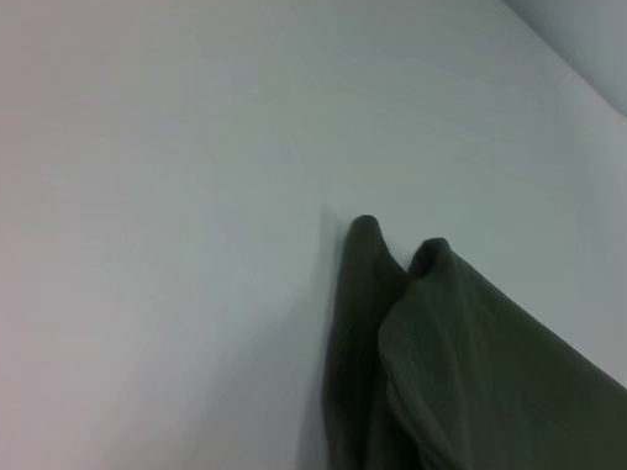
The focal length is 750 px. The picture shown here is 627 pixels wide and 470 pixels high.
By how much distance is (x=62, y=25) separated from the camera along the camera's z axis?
304 millimetres

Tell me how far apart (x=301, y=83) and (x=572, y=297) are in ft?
0.757

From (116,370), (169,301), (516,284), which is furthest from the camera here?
(516,284)

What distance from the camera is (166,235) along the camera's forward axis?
0.274 m

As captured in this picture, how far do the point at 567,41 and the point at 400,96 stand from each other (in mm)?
563

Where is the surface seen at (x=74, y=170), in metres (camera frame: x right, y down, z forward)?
(-0.082, -0.022, 0.262)

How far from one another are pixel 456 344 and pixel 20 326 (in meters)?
0.204

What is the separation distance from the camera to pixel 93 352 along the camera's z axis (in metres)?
0.225

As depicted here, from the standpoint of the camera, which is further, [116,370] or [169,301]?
[169,301]

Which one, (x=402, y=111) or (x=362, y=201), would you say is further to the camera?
(x=402, y=111)

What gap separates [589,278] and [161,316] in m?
0.381

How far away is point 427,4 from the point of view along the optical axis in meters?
0.682

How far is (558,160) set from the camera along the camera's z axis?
667mm

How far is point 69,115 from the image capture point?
276mm

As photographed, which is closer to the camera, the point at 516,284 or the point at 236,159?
the point at 236,159

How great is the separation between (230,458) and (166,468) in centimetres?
2.4

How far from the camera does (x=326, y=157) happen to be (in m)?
0.385

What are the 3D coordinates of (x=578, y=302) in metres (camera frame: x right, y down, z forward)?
(0.175, 0.045, 0.497)

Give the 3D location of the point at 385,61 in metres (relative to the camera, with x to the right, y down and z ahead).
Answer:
(0.050, -0.121, 0.522)

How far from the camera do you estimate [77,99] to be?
28.4cm

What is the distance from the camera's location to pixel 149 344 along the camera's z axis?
24.1 centimetres

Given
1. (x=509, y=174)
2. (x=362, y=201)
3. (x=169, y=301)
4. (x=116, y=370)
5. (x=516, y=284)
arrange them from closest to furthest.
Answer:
(x=116, y=370), (x=169, y=301), (x=362, y=201), (x=516, y=284), (x=509, y=174)

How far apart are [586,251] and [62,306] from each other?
0.446m
